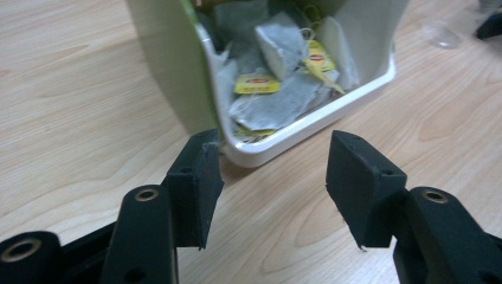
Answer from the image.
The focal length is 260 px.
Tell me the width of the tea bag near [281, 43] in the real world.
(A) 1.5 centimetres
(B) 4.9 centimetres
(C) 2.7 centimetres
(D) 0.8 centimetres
C
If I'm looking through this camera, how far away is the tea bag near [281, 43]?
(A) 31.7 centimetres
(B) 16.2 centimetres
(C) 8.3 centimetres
B
